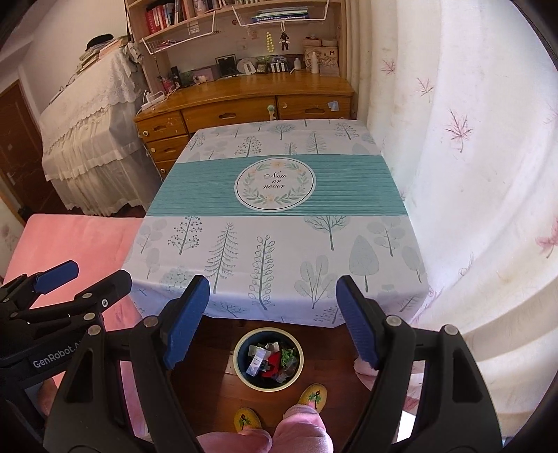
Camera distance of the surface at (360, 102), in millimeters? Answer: It's roughly 748 mm from the lens.
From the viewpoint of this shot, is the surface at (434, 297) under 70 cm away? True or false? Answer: true
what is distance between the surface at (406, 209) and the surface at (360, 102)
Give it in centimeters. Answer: That's roughly 56.2 cm.
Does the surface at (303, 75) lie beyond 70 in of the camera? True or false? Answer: false
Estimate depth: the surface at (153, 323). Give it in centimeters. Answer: 7.4 cm, roughly.
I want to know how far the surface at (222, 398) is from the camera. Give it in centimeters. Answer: The camera is 71.3 cm from the surface at (222, 398).
